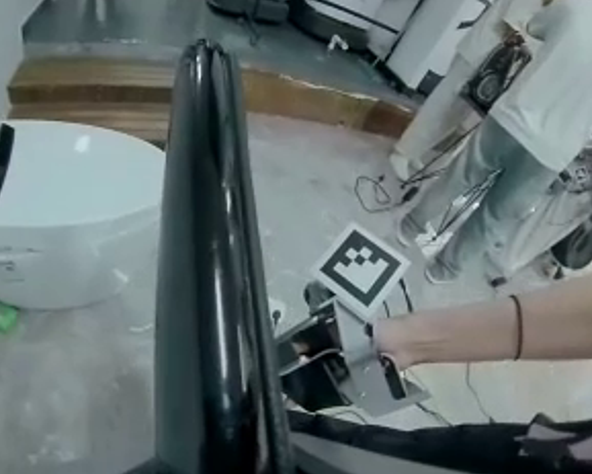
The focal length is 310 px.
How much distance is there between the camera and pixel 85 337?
2.698 ft

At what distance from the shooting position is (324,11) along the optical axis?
250.8cm

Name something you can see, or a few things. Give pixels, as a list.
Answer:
- glossy black frame tube (205,265)

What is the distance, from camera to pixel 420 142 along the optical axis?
207.3 cm

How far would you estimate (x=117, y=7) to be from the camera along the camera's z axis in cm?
181.7

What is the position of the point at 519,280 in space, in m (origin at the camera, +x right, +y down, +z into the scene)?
(1.796, 0.289, 2.279)

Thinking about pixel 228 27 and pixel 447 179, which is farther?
pixel 228 27

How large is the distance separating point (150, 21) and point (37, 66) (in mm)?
878

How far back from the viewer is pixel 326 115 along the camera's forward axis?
2.260 meters

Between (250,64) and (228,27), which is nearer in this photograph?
(250,64)

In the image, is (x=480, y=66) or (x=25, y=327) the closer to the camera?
(x=25, y=327)

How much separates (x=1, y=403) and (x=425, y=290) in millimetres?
1956

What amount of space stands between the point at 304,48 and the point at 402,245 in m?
1.736

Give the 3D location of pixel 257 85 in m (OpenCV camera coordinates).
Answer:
(-0.218, -0.970, 1.891)

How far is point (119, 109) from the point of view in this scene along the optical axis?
55.41 inches

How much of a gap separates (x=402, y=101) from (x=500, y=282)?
1560mm

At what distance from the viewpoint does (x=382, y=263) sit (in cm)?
26.6

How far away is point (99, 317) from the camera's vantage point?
88.4 cm
